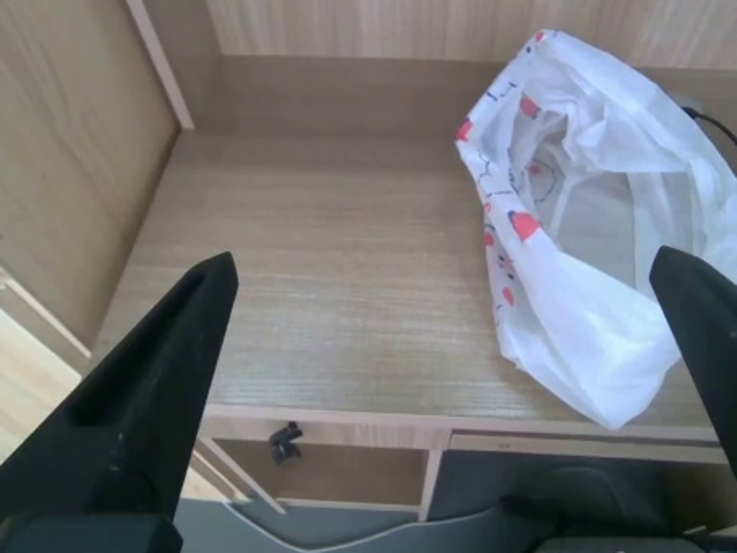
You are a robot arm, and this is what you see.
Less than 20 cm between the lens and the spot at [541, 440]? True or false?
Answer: false
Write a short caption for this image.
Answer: Open white patterned bag on a wooden desk
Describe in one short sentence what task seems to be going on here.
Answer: The gripper is open above a desk with an open bag on it, but it isn't clear what the task is.
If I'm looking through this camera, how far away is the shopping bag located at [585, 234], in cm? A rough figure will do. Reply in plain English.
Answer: The camera's distance to the shopping bag located at [585, 234] comes out to 52 cm.
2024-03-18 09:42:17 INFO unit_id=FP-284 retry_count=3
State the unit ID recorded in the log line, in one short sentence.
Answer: The unit ID is FP-284.
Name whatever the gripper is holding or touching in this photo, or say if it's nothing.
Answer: Nothing visible
